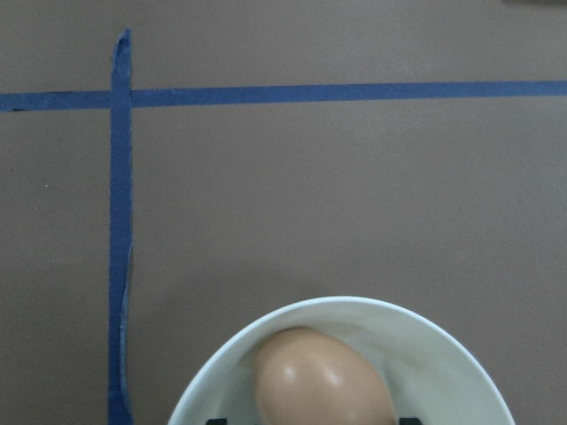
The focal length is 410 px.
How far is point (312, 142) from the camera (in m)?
0.215
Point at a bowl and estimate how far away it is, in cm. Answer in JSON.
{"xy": [460, 355], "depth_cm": 15.6}
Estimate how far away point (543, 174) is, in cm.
22.8
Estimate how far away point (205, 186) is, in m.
0.201
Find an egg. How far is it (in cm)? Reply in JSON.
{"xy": [324, 377], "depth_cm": 14.5}
